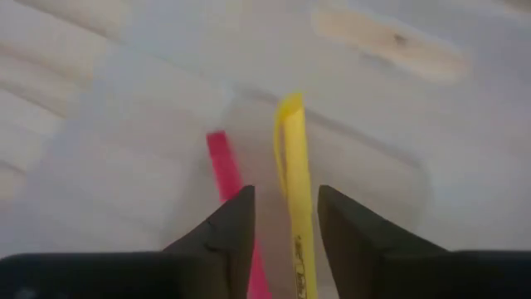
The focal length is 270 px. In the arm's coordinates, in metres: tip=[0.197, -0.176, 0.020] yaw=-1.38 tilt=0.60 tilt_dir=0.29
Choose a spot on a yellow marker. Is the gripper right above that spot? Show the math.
Yellow marker: at (294, 178)
Where the gripper would land: (287, 200)
Offset right in the picture ≈ 0.003 m
Offset up in the picture ≈ 0.011 m
Picture right, in the arm's axes = (cos(yaw), sin(yaw)) = (cos(-1.38), sin(-1.38)) = (0.190, -0.982)
Picture up, in the arm's axes = (-sin(yaw), cos(yaw)) = (0.982, 0.190)
Move = offset right · picture right + offset up · picture up = 0.003 · (0.190, -0.982) + 0.011 · (0.982, 0.190) = (0.011, -0.001) m
New position = tip + move = (0.197, -0.176) + (0.011, -0.001) = (0.208, -0.177) m
Length of the move = √(0.011² + (-0.001)²) = 0.011 m
Lined up (within 0.02 m)? 0.011 < 0.02, so yes
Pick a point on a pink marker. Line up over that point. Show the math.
Pink marker: at (224, 161)
Where the gripper would land: (287, 200)
Offset right in the picture ≈ -0.034 m
Offset up in the picture ≈ 0.022 m
Picture right, in the arm's axes = (cos(yaw), sin(yaw)) = (cos(-1.38), sin(-1.38)) = (0.190, -0.982)
Picture up, in the arm's axes = (-sin(yaw), cos(yaw)) = (0.982, 0.190)
Move = offset right · picture right + offset up · picture up = -0.034 · (0.190, -0.982) + 0.022 · (0.982, 0.190) = (0.015, 0.038) m
New position = tip + move = (0.197, -0.176) + (0.015, 0.038) = (0.212, -0.138) m
Length of the move = √(0.015² + 0.038²) = 0.041 m
Already lined up (within 0.02 m)? 0.041 ≥ 0.02, so no
